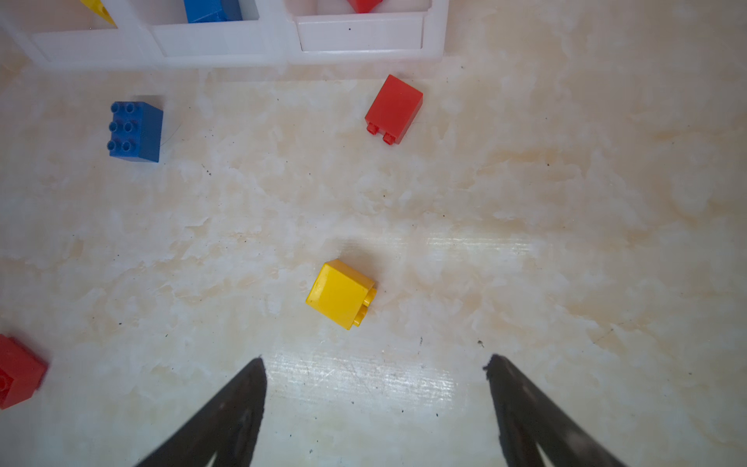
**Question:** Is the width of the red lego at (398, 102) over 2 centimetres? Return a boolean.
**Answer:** True

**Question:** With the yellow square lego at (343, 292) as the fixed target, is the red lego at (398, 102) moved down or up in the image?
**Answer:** Down

